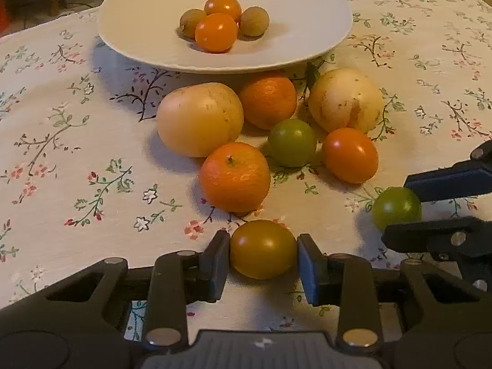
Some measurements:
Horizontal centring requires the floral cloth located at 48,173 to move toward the right.
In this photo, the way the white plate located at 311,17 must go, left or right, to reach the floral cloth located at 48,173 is left.
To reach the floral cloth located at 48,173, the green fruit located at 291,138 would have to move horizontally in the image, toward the left.
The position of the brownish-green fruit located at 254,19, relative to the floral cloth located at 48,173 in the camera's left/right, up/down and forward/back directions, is 5in right, 5in up and 3in forward.
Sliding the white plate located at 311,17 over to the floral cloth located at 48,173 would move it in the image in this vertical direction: down.
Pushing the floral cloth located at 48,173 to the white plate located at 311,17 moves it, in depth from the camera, farther
